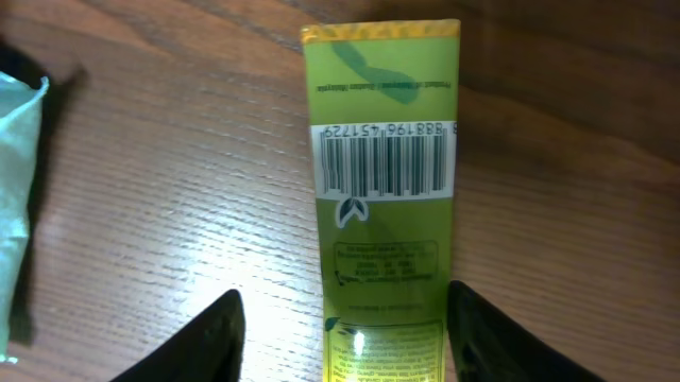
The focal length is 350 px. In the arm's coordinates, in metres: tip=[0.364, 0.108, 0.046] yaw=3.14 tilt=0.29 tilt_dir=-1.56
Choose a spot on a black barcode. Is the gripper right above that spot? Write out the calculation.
Black barcode: at (380, 165)
Going straight down, the gripper lands at: (336, 315)
Error right in the image ~ 0.011 m
Error up in the image ~ 0.042 m
Image right, in the arm's axes = (cos(yaw), sin(yaw)) = (cos(3.14), sin(3.14)) = (-1.000, 0.002)
Image up, in the arm's axes = (-sin(yaw), cos(yaw)) = (-0.002, -1.000)
Move = error right * image right + error up * image up = 0.011 * (-1.000, 0.002) + 0.042 * (-0.002, -1.000) = (-0.011, -0.042) m
Goal = tip + move = (0.364, 0.108) + (-0.011, -0.042) = (0.353, 0.066) m
Length of the move = sqrt((-0.011)**2 + (-0.042)**2) = 0.043 m
Lined up (within 0.02 m)? 0.043 >= 0.02, so no
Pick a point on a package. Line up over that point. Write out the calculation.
Package: at (380, 64)
Going straight down, the gripper lands at: (336, 315)
Error right in the image ~ 0.010 m
Error up in the image ~ 0.065 m
Image right, in the arm's axes = (cos(yaw), sin(yaw)) = (cos(3.14), sin(3.14)) = (-1.000, 0.002)
Image up, in the arm's axes = (-sin(yaw), cos(yaw)) = (-0.002, -1.000)
Move = error right * image right + error up * image up = 0.010 * (-1.000, 0.002) + 0.065 * (-0.002, -1.000) = (-0.010, -0.065) m
Goal = tip + move = (0.364, 0.108) + (-0.010, -0.065) = (0.354, 0.043) m
Length of the move = sqrt((-0.010)**2 + (-0.065)**2) = 0.066 m
Lined up before moving (within 0.02 m)? 0.066 >= 0.02, so no
